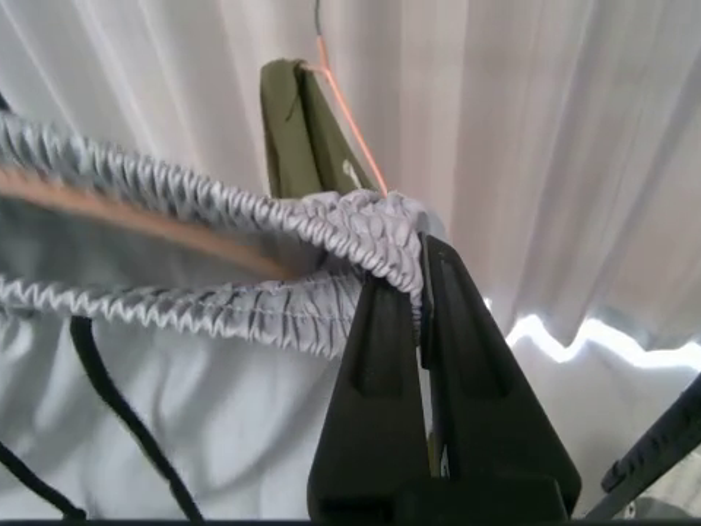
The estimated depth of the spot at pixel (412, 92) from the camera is 0.994 m.
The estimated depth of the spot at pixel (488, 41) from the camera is 0.857 m.
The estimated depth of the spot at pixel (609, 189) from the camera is 0.991 m.
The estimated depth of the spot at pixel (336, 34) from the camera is 0.946 m.
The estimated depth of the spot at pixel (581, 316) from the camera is 1.290 m.
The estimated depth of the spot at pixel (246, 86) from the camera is 1.113 m.
